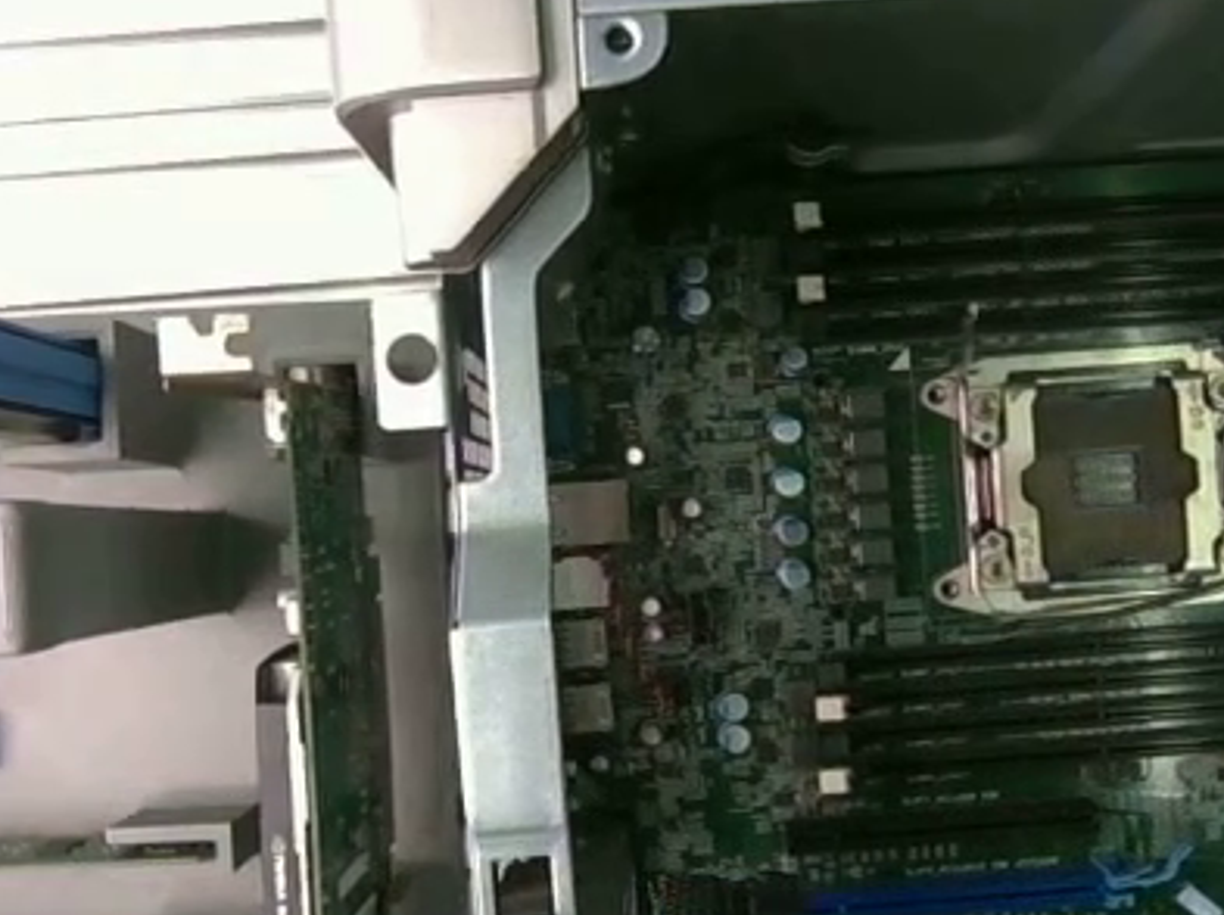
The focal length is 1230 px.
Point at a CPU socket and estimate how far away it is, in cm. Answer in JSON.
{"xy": [1104, 459], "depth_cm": 34.9}
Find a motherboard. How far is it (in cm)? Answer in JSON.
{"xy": [1076, 614], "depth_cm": 35.0}
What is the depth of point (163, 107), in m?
0.370
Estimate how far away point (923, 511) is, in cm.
35.1
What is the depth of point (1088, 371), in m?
0.349
